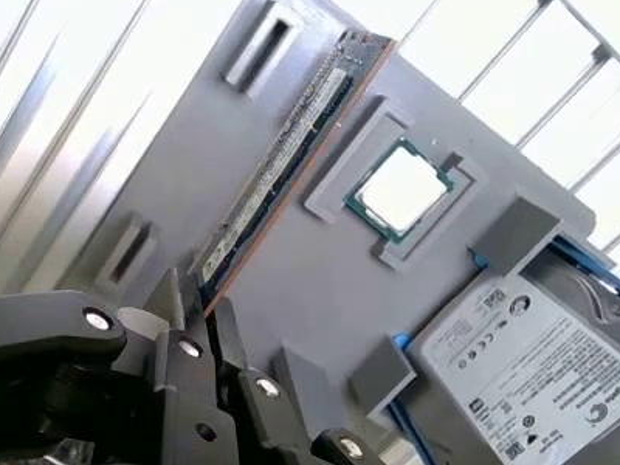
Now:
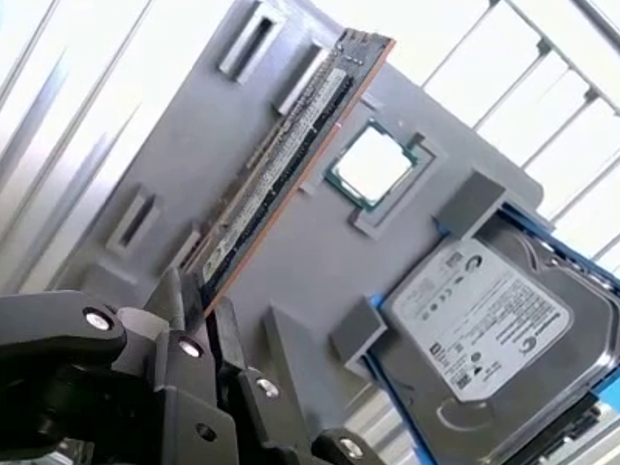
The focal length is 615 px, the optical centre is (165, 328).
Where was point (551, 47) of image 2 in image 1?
[610, 54]
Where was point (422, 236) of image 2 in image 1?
[456, 269]
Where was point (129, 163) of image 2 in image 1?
[121, 185]
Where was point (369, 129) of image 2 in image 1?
[399, 149]
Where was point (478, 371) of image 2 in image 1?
[532, 439]
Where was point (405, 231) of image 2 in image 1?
[436, 264]
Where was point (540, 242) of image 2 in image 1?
[602, 284]
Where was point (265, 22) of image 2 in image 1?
[280, 25]
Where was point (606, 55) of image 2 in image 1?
out of view
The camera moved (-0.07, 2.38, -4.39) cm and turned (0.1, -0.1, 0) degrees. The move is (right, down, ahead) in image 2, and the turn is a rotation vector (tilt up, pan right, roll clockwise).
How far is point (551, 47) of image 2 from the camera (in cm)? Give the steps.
Same point in image 1: (610, 54)
Lens distortion: small
Without the rotation = (610, 54) rotated by (-0.1, 0.1, 0) degrees = (611, 55)
Shift in x = 611 − 551 = 60 px
Pixels from centre = 611 − 165 = 446 px
Depth = (focal length × move right − pixels from centre × move ahead) / shift = (615 × (-0.07) − 446 × (-4.39)) / 60 = (-43.05 − (-1957.94)) / 60 = 1914.89 / 60 = 31.9 cm
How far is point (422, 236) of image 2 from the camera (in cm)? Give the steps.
Same point in image 1: (456, 269)
Lens distortion: small
Without the rotation = (456, 269) rotated by (-0.1, 0.1, 0) degrees = (457, 270)
Shift in x = 457 − 422 = 35 px
Pixels from centre = 457 − 165 = 292 px
Depth = (focal length × move right − pixels from centre × move ahead) / shift = (615 × (-0.07) − 292 × (-4.39)) / 35 = (-43.05 − (-1281.88)) / 35 = 1238.83 / 35 = 35.4 cm
